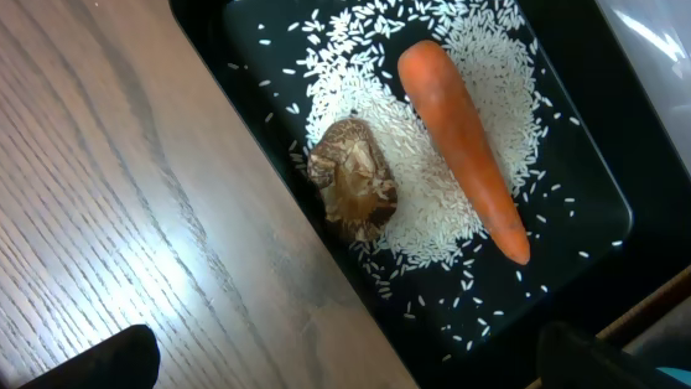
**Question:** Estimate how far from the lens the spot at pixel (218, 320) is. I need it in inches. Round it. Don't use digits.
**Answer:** Nine inches.

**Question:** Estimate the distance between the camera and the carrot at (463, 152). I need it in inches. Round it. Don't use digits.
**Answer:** Nine inches.

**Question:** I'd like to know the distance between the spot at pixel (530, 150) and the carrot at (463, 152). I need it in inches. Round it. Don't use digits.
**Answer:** Two inches.

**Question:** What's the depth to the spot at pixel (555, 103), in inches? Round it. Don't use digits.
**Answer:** Ten inches.

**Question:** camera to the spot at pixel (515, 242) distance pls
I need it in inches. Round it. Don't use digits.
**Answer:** Nine inches.

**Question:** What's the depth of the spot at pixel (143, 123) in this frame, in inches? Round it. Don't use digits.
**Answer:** Nine inches.

